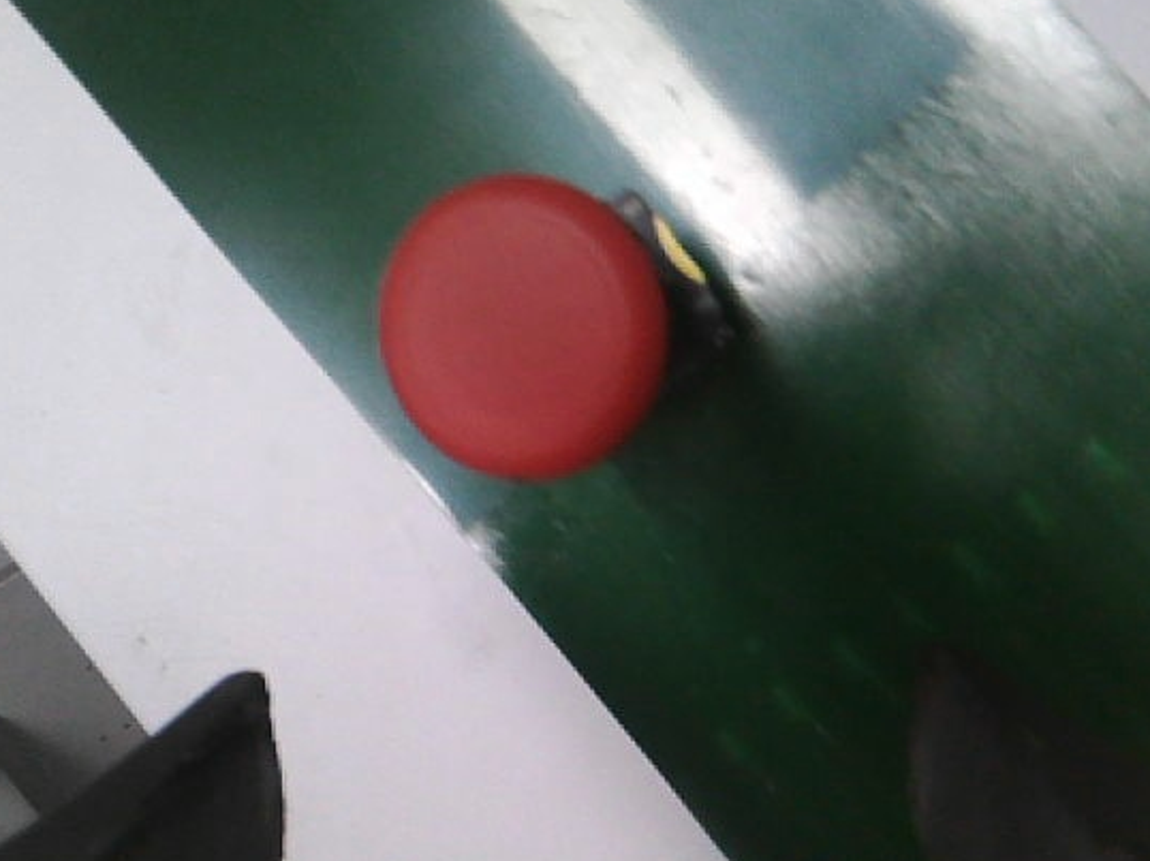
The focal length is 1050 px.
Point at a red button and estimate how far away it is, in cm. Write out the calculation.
Location: (520, 291)
Edges: (524, 176), (524, 477)
Span in the image = 477 − 176 = 301 px
Real span ≈ 3.6 cm
Distance from the camera = focal length × real span ÷ span in the image = 1050 × 3.6 ÷ 301 = 12.6 cm
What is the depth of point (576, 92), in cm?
20.3
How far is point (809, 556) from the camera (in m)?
0.203
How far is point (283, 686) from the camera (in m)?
0.310
